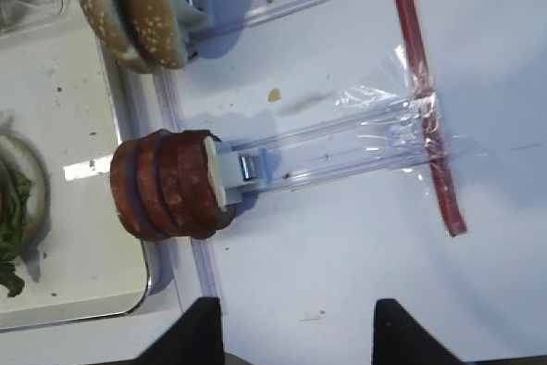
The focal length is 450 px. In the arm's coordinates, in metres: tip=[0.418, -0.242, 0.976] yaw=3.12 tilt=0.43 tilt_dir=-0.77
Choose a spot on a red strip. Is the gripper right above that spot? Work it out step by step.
Red strip: at (455, 224)
Spot straight below the gripper: (381, 227)
Offset right in the image ≈ 0.044 m
Offset up in the image ≈ 0.004 m
Image right, in the arm's axes = (cos(yaw), sin(yaw)) = (cos(3.12), sin(3.12)) = (-1.000, 0.022)
Image up, in the arm's axes = (-sin(yaw), cos(yaw)) = (-0.022, -1.000)
Move = offset right * image right + offset up * image up = 0.044 * (-1.000, 0.022) + 0.004 * (-0.022, -1.000) = (-0.044, -0.003) m
Target = tip + move = (0.418, -0.242) + (-0.044, -0.003) = (0.374, -0.245) m
Length of the move = sqrt((-0.044)^2 + (-0.003)^2) = 0.044 m
Lined up (within 0.02 m)? 0.044 >= 0.02, so no
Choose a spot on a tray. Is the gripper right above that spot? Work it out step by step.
Tray: at (87, 270)
Spot straight below the gripper: (381, 227)
Offset right in the image ≈ -0.214 m
Offset up in the image ≈ -0.042 m
Image right, in the arm's axes = (cos(yaw), sin(yaw)) = (cos(3.12), sin(3.12)) = (-1.000, 0.022)
Image up, in the arm's axes = (-sin(yaw), cos(yaw)) = (-0.022, -1.000)
Move = offset right * image right + offset up * image up = -0.214 * (-1.000, 0.022) + (-0.042) * (-0.022, -1.000) = (0.215, 0.037) m
Target = tip + move = (0.418, -0.242) + (0.215, 0.037) = (0.633, -0.205) m
Length of the move = sqrt(0.215^2 + 0.037^2) = 0.218 m
Lined up (within 0.02 m)? 0.218 >= 0.02, so no
